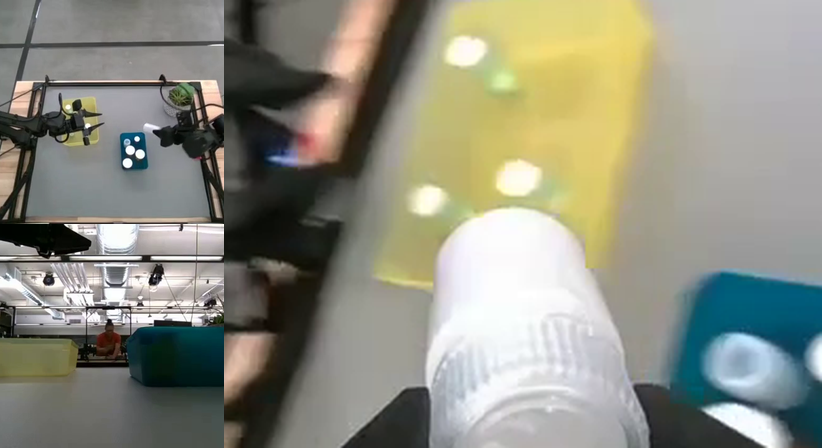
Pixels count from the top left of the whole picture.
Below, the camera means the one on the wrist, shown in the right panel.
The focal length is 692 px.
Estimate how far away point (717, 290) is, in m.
0.380
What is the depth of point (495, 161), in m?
0.610
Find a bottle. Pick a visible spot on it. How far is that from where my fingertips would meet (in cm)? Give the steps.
Where the fingertips would meet: at (547, 424), depth ≈ 10.9 cm
Bottle: at (527, 361), depth ≈ 9.4 cm
Ahead = object depth − fingertip depth = 9.4 − 10.9 = -1.5 cm
Right of the fingertips ≈ -0.4 cm
Down from the fingertips ≈ -1.1 cm
Straight-line distance = √(ahead² + right² + down²) = √((-1.5)² + (-0.4)² + (-1.1)²) = 1.9 cm
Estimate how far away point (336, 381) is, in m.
0.694
